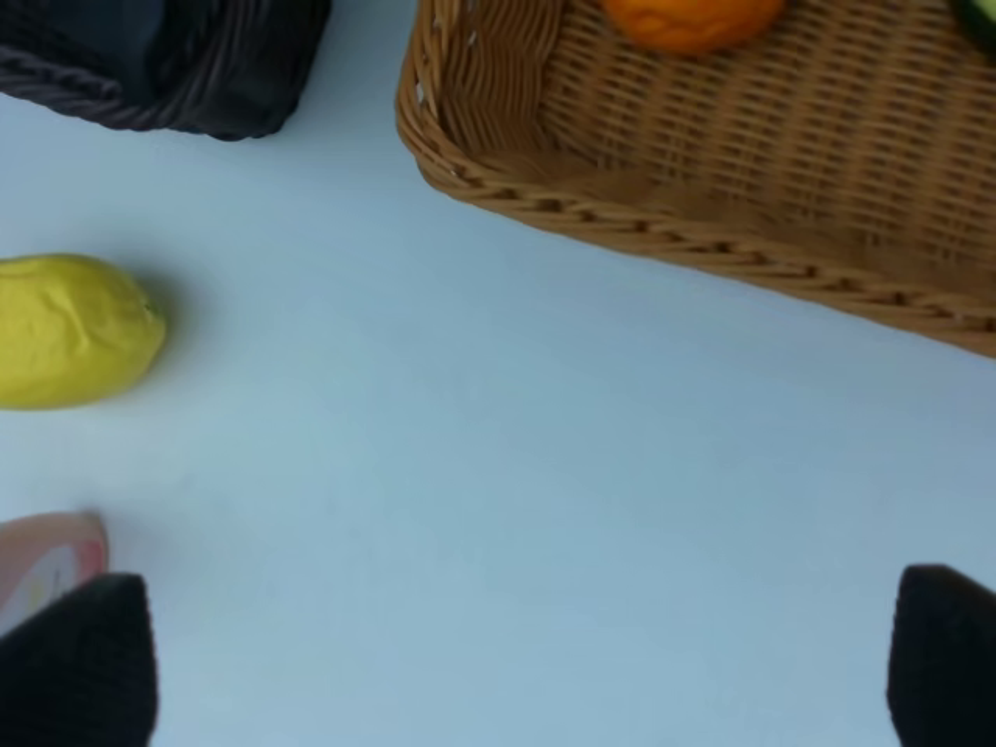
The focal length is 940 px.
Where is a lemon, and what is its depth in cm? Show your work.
Pixel: (81, 330)
Edge pixels: (82, 257), (82, 403)
Span in pixels = 403 - 257 = 146 px
True span ≈ 5.6 cm
Depth = focal length × true span / span in pixels = 940 × 5.6 / 146 = 36.1 cm
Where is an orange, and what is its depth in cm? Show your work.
Pixel: (682, 27)
Edge pixels: (620, 28), (766, 28)
Span in pixels = 766 - 620 = 146 px
True span ≈ 4.7 cm
Depth = focal length × true span / span in pixels = 940 × 4.7 / 146 = 30.3 cm
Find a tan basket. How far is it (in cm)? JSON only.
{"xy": [814, 164], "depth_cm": 32.2}
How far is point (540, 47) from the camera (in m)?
0.339
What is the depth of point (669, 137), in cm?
33.4
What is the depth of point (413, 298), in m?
0.364
